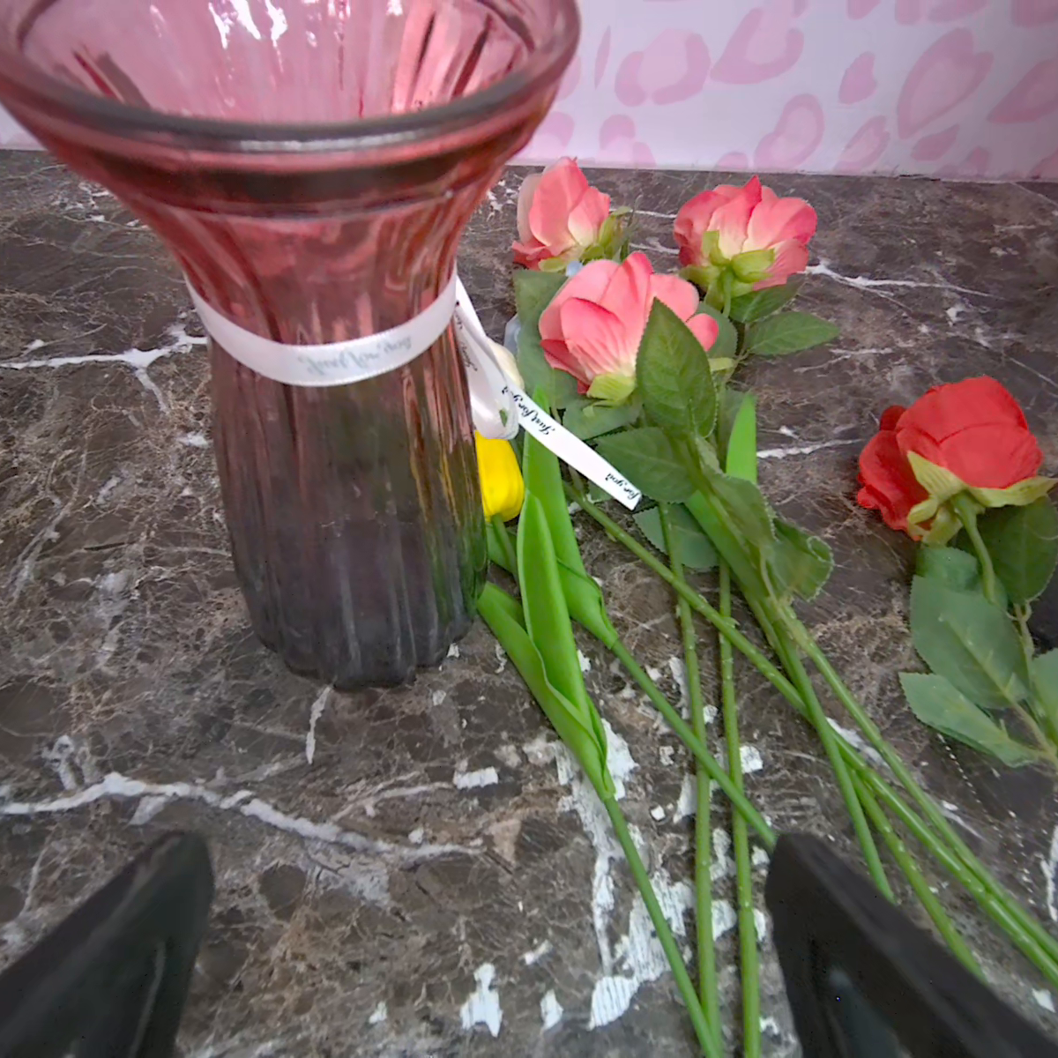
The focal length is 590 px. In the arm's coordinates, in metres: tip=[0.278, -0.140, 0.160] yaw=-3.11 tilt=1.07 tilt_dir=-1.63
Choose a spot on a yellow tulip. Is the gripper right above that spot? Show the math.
Yellow tulip: at (496, 460)
Going straight down, the gripper lands at: (426, 914)
Offset right in the picture ~ 0.022 m
Offset up in the picture ~ 0.172 m
Picture right, in the arm's axes = (cos(yaw), sin(yaw)) = (cos(-3.11), sin(-3.11)) = (-1.000, -0.032)
Picture up, in the arm's axes = (-sin(yaw), cos(yaw)) = (0.032, -1.000)
Move = offset right * picture right + offset up * picture up = 0.022 * (-1.000, -0.032) + 0.172 * (0.032, -1.000) = (-0.016, -0.173) m
New position = tip + move = (0.278, -0.140) + (-0.016, -0.173) = (0.262, -0.313) m
Distance to move = sqrt((-0.016)**2 + (-0.173)**2) = 0.174 m
Lined up (within 0.02 m)? 0.174 >= 0.02, so no
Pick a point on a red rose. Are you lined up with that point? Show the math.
Red rose: at (949, 446)
Going straight down, the gripper lands at: (426, 914)
Offset right in the picture ~ 0.252 m
Offset up in the picture ~ 0.187 m
Picture right, in the arm's axes = (cos(yaw), sin(yaw)) = (cos(-3.11), sin(-3.11)) = (-1.000, -0.032)
Picture up, in the arm's axes = (-sin(yaw), cos(yaw)) = (0.032, -1.000)
Move = offset right * picture right + offset up * picture up = 0.252 * (-1.000, -0.032) + 0.187 * (0.032, -1.000) = (-0.246, -0.195) m
New position = tip + move = (0.278, -0.140) + (-0.246, -0.195) = (0.032, -0.335) m
Distance to move = sqrt((-0.246)**2 + (-0.195)**2) = 0.314 m
Lined up (within 0.02 m)? 0.314 >= 0.02, so no
